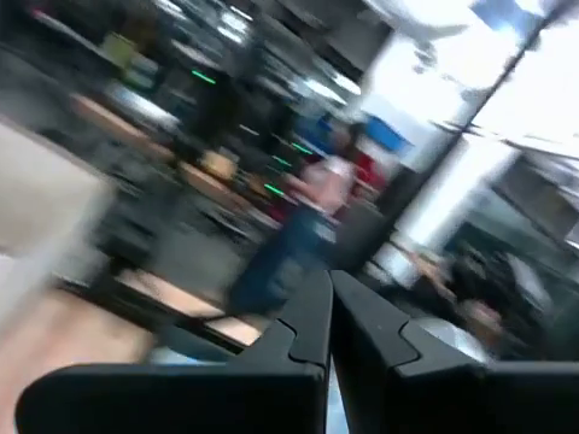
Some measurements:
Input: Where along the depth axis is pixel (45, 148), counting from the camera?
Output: 22.1 inches.
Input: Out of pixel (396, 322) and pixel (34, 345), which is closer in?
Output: Pixel (396, 322).
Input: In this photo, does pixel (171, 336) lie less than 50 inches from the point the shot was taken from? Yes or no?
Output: Yes.
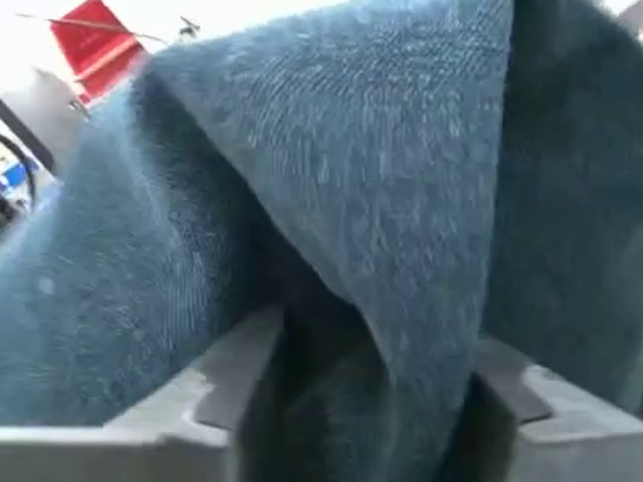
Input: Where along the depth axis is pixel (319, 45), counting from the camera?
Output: 3.3 inches.
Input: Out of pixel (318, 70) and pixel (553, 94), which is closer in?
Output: Pixel (318, 70).
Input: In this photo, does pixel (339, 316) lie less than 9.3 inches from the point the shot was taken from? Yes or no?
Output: Yes.
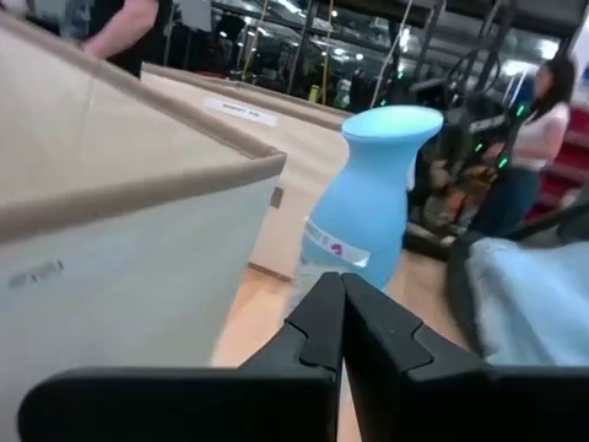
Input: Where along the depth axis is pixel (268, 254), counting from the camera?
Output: 20.4 inches.
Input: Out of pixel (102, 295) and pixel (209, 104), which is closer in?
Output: Pixel (102, 295).
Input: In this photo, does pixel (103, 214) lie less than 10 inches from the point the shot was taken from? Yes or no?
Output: Yes.
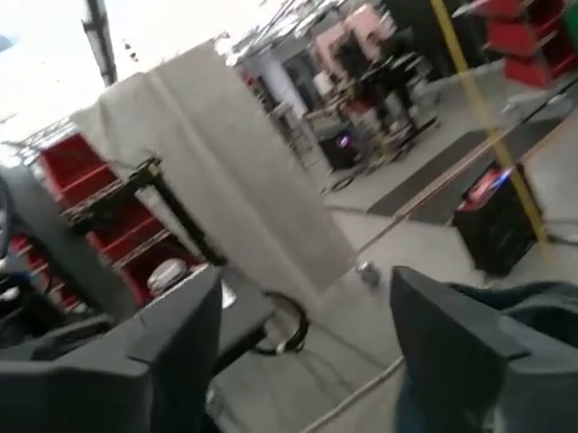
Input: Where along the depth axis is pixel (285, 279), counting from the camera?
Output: 83.3 inches.
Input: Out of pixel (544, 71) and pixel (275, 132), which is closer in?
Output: Pixel (275, 132).
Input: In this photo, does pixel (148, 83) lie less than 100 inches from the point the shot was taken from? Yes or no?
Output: Yes.
